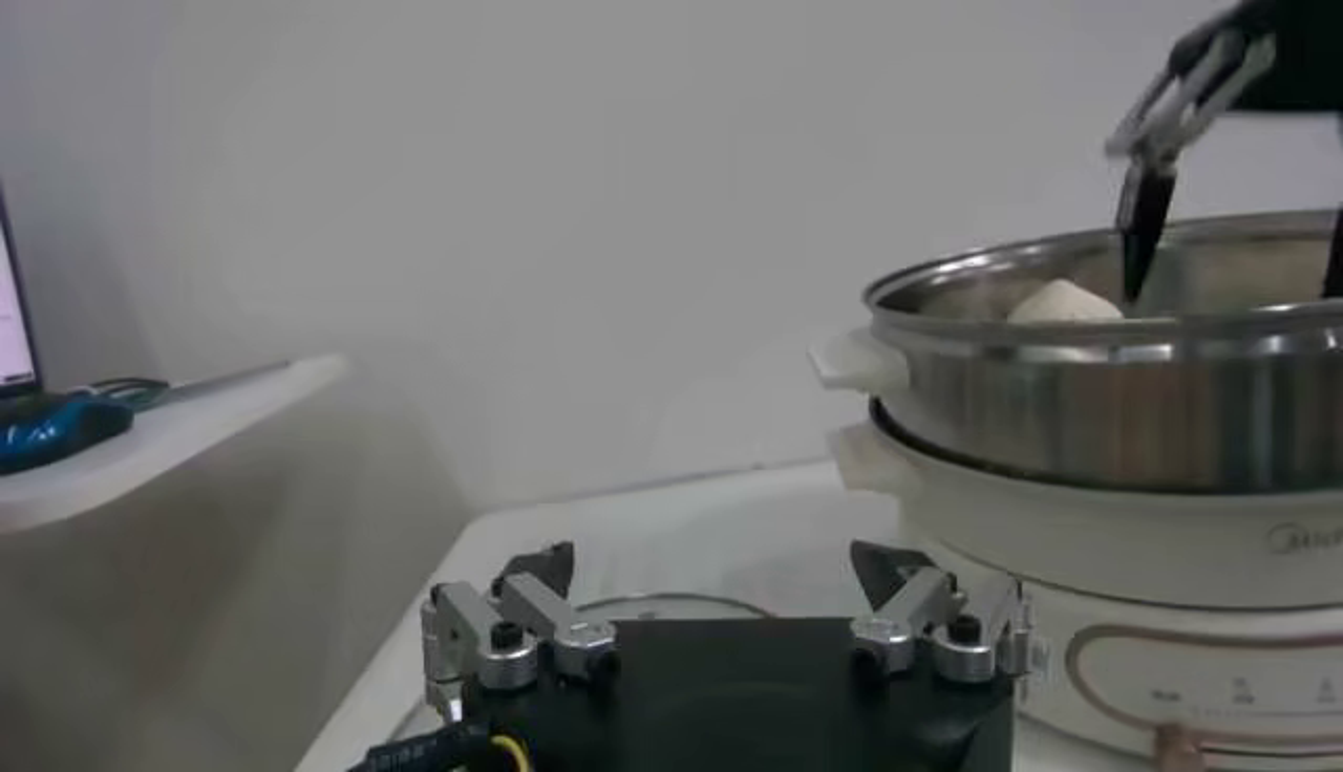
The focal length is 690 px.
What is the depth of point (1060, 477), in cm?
29.8
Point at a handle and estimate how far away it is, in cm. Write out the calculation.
Position in the image: (855, 363)
Opposite edges: (818, 373), (901, 352)
Size in pixels = sqrt((901 - 818)**2 + (373 - 352)**2) = 86 px
True size ~ 4.5 cm
Depth = focal length * true size / size in pixels = 690 * 4.5 / 86 = 36.1 cm
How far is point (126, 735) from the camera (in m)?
0.871
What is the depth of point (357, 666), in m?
0.834
